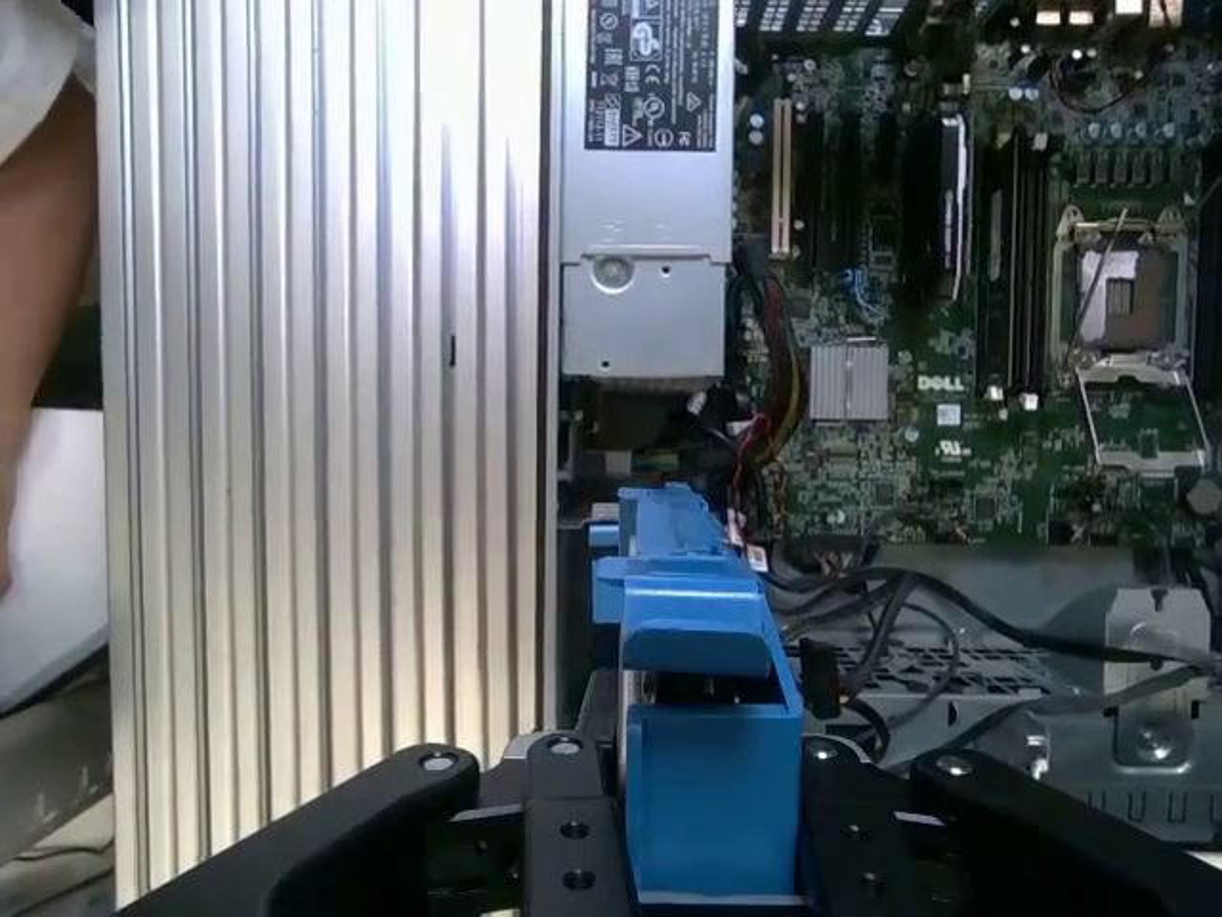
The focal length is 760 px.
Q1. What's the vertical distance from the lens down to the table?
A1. 45.3 cm

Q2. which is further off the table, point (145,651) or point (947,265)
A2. point (947,265)

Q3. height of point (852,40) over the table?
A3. 3.3 cm

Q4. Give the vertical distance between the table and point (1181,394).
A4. 2.1 cm

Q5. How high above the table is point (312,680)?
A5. 0.0 cm

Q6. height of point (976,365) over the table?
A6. 2.1 cm

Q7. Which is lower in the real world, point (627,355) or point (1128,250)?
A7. point (1128,250)

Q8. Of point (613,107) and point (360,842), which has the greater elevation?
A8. point (360,842)

